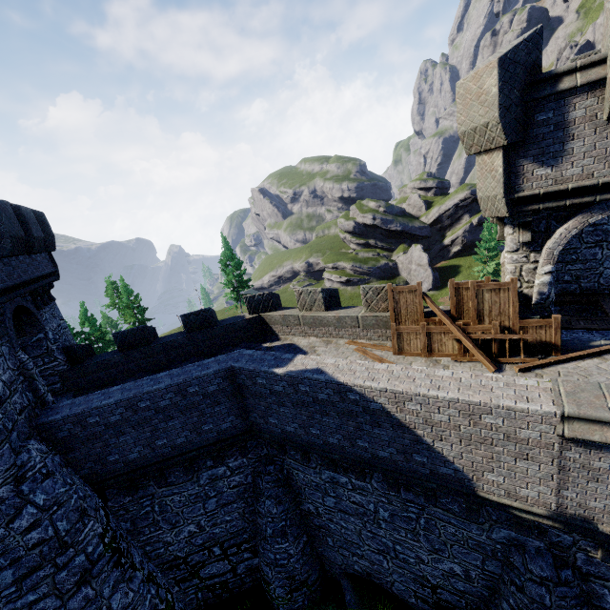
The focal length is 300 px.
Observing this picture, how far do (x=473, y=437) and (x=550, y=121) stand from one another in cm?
736

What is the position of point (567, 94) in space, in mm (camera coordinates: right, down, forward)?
(5821, -4659, 6762)

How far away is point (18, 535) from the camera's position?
23.8 ft

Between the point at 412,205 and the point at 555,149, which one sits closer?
the point at 555,149

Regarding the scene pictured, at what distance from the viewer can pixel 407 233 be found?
202 ft

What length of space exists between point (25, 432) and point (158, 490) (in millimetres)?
4787

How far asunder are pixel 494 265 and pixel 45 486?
48847 mm

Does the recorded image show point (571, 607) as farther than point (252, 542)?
No

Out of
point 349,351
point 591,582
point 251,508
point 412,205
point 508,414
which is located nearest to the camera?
point 508,414

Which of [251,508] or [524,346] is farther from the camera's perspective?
[251,508]

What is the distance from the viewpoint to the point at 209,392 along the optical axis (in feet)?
32.6

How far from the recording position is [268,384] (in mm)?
9266

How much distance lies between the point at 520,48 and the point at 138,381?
13.6 metres

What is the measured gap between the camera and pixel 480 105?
24.3ft

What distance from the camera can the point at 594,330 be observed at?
9.20 metres

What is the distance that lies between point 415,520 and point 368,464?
7.79ft

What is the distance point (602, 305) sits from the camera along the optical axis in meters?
10.4

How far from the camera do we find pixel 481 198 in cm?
859

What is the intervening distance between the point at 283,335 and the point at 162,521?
838 cm

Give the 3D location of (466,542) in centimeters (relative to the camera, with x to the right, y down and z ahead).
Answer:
(436, 642, 823)

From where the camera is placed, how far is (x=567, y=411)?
531 cm

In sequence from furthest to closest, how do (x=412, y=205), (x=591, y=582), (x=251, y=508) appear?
(x=412, y=205)
(x=251, y=508)
(x=591, y=582)

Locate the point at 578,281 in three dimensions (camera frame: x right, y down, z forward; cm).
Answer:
(1024, -88, 1144)
